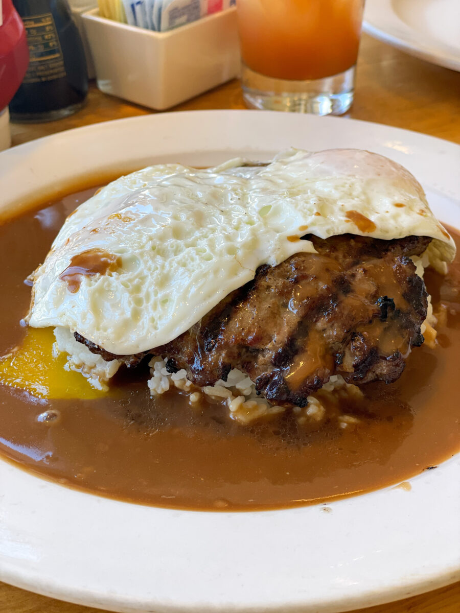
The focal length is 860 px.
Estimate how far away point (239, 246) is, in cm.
29.2
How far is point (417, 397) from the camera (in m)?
0.300
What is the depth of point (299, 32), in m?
0.425
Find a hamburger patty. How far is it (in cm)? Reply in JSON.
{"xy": [311, 321], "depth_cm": 28.3}
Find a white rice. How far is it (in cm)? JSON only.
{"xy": [236, 380], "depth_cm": 31.4}
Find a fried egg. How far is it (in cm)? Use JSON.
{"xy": [211, 238], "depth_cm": 29.6}
